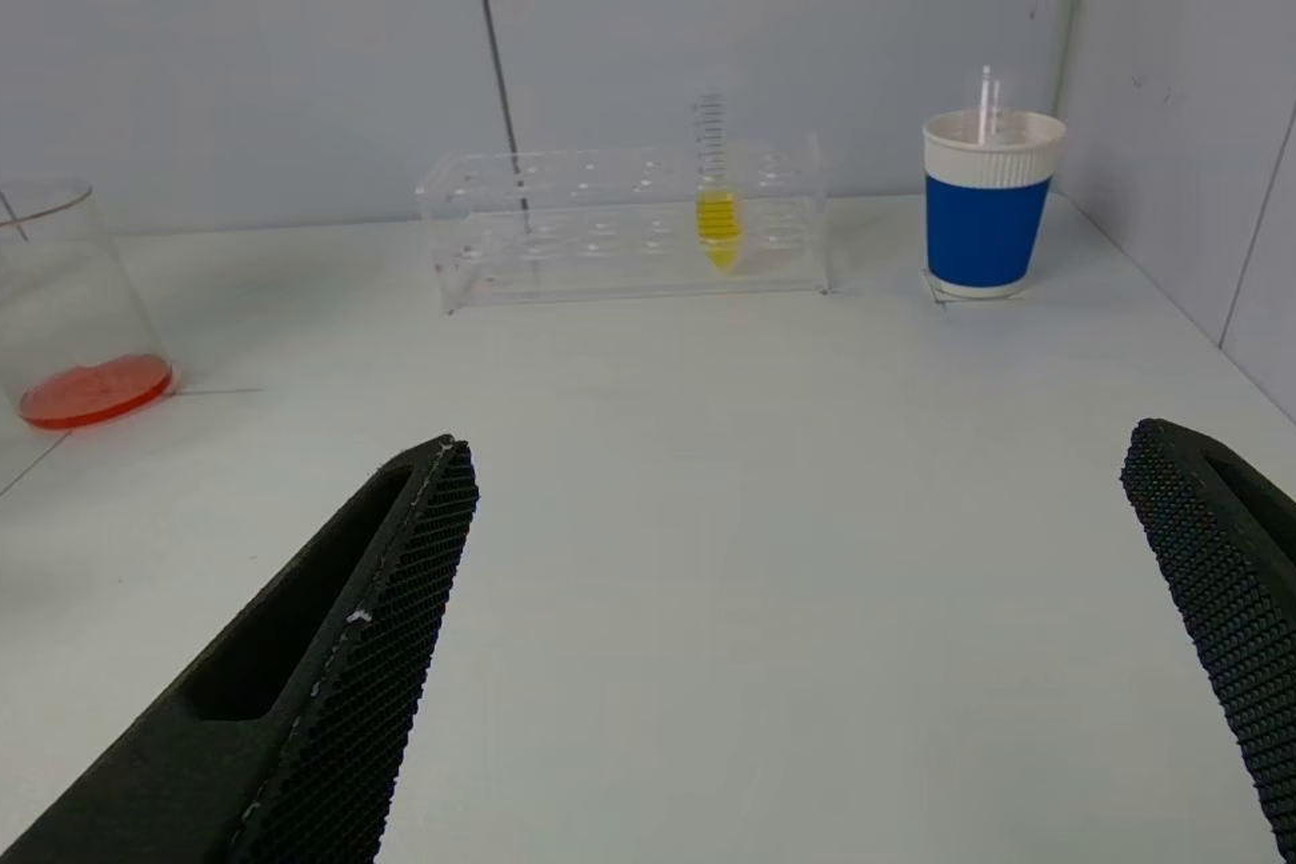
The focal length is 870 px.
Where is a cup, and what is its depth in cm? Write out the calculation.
Location: (990, 178)
Edges: (994, 124), (994, 296)
Size in the image = 296 - 124 = 172 px
Actual size ~ 9.8 cm
Distance from the camera = focal length * actual size / size in the image = 870 * 9.8 / 172 = 49.6 cm
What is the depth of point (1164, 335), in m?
0.468
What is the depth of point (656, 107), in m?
0.632
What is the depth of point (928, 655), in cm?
29.2
